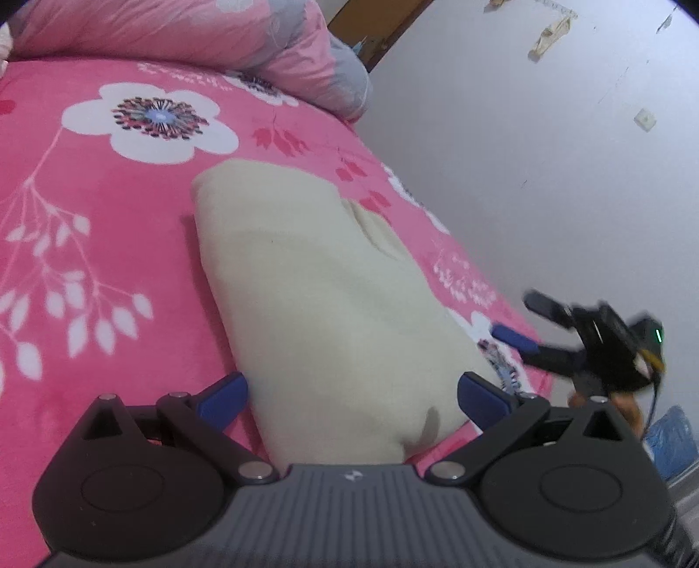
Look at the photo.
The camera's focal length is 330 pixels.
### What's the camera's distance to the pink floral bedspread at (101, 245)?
About 6 inches.

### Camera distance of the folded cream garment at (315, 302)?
About 7 inches.

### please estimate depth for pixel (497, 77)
About 44 inches.

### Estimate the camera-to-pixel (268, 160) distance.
About 15 inches.

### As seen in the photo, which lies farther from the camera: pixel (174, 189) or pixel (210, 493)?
Pixel (174, 189).

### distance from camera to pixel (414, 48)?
About 54 inches.

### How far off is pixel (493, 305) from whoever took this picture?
About 21 inches.

